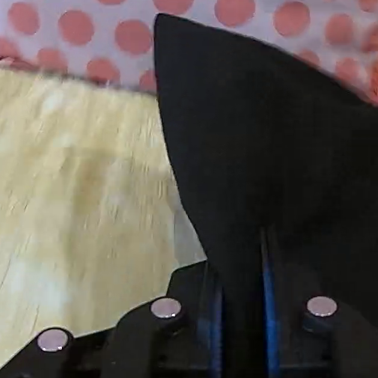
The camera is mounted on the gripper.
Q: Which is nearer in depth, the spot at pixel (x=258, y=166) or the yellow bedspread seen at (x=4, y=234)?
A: the spot at pixel (x=258, y=166)
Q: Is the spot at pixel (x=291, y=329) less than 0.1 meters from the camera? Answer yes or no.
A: yes
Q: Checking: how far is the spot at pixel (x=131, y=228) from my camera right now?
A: 221 millimeters
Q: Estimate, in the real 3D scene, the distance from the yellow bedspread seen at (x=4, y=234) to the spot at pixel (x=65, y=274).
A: 44 millimeters
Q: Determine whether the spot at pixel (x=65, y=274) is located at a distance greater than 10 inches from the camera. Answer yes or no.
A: no
